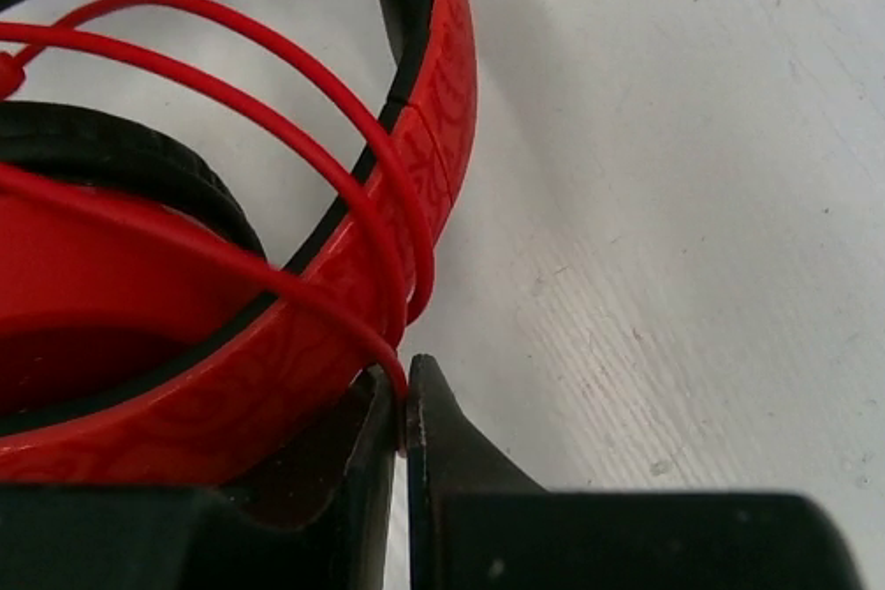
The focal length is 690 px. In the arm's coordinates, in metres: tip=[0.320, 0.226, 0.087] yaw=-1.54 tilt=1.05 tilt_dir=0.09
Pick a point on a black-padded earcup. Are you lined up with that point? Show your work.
Black-padded earcup: pixel (30, 321)
Spot straight below the gripper: (404, 372)
Offset right in the picture: about -0.044 m
Offset up in the picture: about 0.003 m
Picture right, in the arm's axes = (cos(yaw), sin(yaw)) = (cos(-1.54), sin(-1.54)) = (0.031, -1.000)
Picture up, in the arm's axes = (-sin(yaw), cos(yaw)) = (1.000, 0.031)
Move = offset right * picture right + offset up * picture up = -0.044 * (0.031, -1.000) + 0.003 * (1.000, 0.031) = (0.002, 0.044) m
Goal = tip + move = (0.320, 0.226) + (0.002, 0.044) = (0.322, 0.270) m
Length of the move = sqrt(0.002^2 + 0.044^2) = 0.044 m
Lined up (within 0.02 m)? 0.044 >= 0.02, so no
